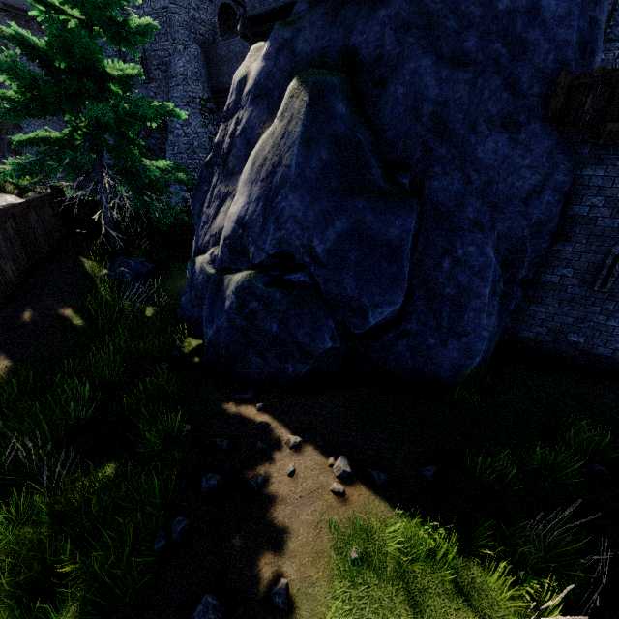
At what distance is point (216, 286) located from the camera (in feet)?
24.0

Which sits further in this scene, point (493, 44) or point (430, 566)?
point (493, 44)

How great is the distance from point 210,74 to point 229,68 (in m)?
2.33

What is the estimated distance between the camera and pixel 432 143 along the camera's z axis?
630 centimetres

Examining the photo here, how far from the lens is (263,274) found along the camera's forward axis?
631 centimetres

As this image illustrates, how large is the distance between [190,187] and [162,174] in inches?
615

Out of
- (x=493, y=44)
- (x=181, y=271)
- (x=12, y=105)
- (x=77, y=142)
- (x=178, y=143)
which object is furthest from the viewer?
(x=178, y=143)

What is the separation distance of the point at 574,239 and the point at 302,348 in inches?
246

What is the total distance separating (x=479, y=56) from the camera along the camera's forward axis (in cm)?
598

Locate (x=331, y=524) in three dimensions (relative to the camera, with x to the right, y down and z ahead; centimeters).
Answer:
(27, 266, 383)

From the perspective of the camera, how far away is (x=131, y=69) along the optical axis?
400 inches

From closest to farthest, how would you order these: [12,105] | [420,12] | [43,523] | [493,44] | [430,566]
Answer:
[430,566] → [43,523] → [493,44] → [420,12] → [12,105]

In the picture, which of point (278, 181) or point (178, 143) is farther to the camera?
point (178, 143)

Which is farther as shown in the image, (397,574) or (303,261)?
(303,261)

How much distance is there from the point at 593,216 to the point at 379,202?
14.5 feet

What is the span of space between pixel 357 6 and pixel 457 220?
548 centimetres

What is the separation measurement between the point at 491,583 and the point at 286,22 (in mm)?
11573

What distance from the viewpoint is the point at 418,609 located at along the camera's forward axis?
327 centimetres

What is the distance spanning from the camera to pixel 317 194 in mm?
6043

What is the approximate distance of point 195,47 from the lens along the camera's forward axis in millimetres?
20766

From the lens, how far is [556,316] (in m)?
7.32

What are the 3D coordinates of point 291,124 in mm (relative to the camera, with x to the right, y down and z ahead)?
(-361, -3740, 6250)

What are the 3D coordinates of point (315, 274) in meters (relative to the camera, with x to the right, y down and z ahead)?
(0.12, -0.69, 6.07)
